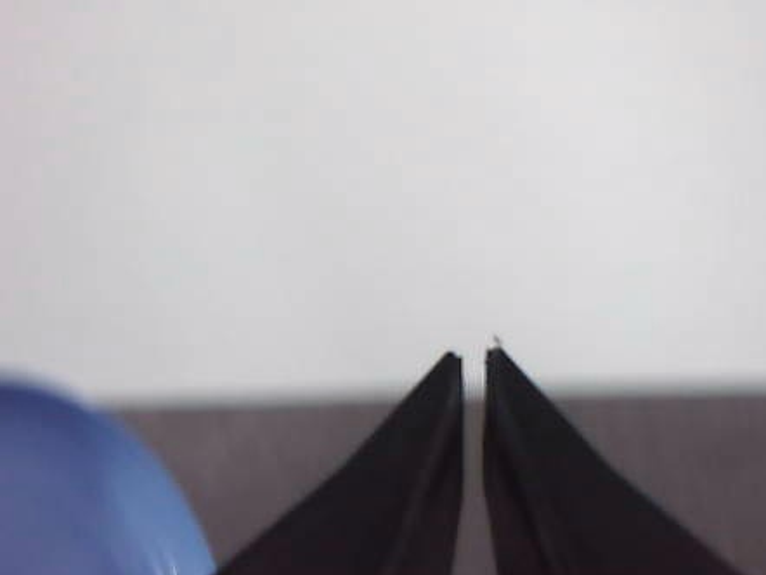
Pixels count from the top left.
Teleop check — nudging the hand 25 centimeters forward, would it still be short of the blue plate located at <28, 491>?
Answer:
no
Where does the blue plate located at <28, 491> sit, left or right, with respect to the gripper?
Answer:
left
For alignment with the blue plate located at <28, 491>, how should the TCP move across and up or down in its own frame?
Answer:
19.4 centimeters left, 17.5 centimeters down
